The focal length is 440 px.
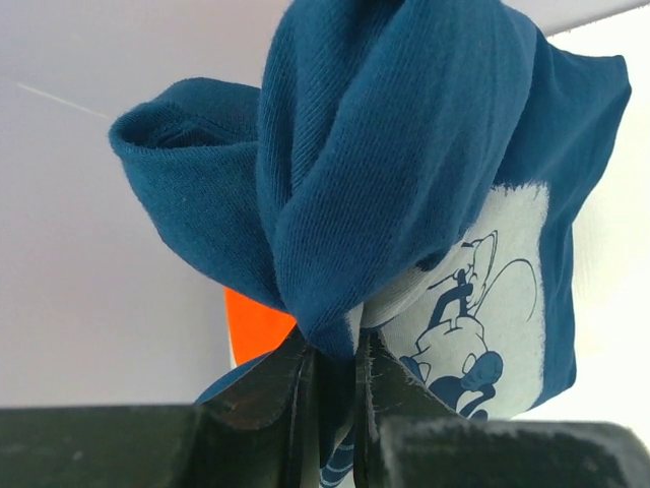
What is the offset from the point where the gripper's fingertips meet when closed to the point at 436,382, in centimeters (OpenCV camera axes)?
(3.4, 2.4, 0.6)

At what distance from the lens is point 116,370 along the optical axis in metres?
0.46

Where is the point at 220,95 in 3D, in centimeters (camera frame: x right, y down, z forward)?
(-2.8, -4.0, 12.1)

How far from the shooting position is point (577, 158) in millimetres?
172

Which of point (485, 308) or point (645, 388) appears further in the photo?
point (645, 388)

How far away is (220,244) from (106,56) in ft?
1.23

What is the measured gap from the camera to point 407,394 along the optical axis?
78 mm

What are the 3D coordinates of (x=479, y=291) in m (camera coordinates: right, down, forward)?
(0.057, 0.017, 0.156)

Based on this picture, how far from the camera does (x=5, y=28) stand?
36.1 cm

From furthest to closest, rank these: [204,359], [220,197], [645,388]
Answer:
[204,359] → [645,388] → [220,197]

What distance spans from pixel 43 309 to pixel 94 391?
0.09 metres

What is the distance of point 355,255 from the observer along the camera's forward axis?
9.2cm

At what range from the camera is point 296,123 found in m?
0.09

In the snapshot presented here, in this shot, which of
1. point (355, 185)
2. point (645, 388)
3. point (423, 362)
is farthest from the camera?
point (645, 388)

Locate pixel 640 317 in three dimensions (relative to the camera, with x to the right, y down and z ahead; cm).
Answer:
(24.6, 5.7, 31.4)

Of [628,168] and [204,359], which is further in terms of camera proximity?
[204,359]

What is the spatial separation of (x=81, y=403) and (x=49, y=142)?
9.81 inches

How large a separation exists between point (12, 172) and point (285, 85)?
1.377ft

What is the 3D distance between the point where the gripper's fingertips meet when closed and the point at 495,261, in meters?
0.06

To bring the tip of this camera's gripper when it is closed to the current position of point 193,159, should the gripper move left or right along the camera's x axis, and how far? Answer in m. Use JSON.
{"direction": "left", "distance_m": 0.039}

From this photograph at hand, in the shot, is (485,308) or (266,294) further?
(485,308)

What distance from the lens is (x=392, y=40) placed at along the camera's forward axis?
8.6 cm

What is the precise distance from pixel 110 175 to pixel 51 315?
158 millimetres

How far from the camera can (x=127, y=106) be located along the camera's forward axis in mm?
489

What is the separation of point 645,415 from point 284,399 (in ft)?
1.17

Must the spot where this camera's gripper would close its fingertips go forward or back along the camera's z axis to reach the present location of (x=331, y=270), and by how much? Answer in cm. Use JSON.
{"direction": "back", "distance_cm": 5.5}

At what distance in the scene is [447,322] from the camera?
0.15 metres
